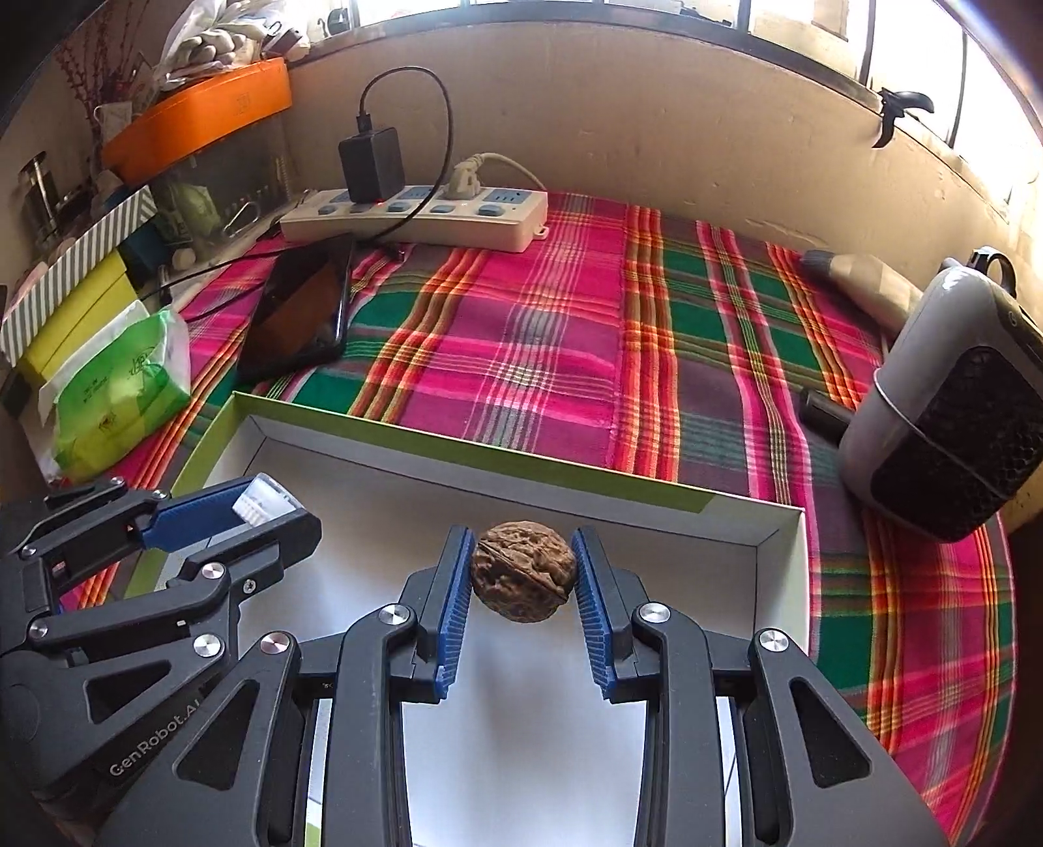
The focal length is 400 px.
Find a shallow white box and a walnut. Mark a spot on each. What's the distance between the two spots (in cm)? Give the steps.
Shallow white box: at (523, 757), depth ≈ 10.2 cm
Walnut: at (523, 565), depth ≈ 10.1 cm
Difference in the image plane ≈ 7.2 cm
Depth difference = 10.2 - 10.1 = 0.1 cm
Total distance = sqrt(difference in the image plane^2 + depth difference^2) = sqrt(7.2^2 + 0.1^2) = 7.2 cm
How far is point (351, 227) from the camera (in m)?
0.288
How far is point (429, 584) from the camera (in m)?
0.091
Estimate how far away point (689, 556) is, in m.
0.140
